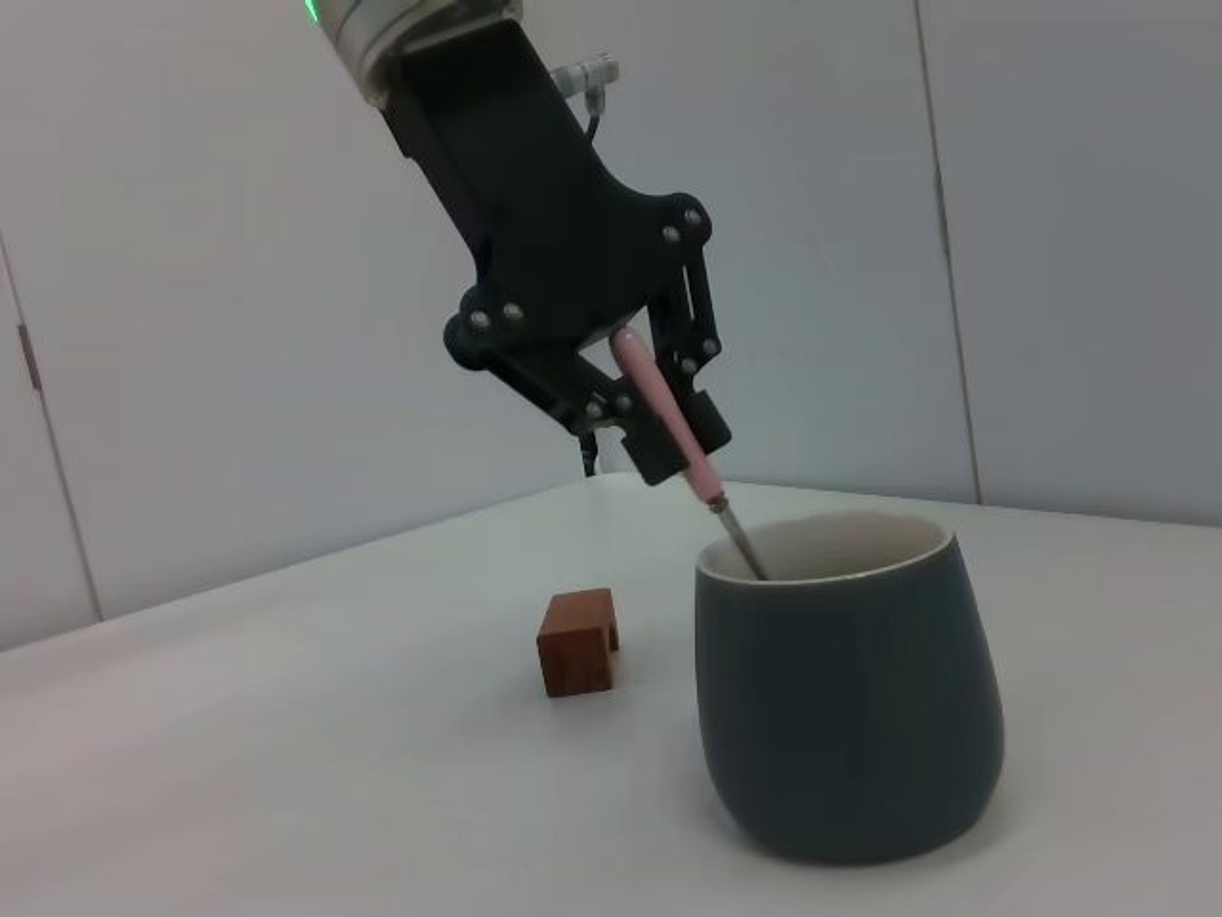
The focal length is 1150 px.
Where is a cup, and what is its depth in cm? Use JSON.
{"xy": [850, 709], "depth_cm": 34.4}
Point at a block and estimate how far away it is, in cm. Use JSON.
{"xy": [577, 640], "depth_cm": 54.2}
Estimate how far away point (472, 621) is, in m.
0.687
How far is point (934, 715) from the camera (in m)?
0.346
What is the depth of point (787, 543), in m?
0.409
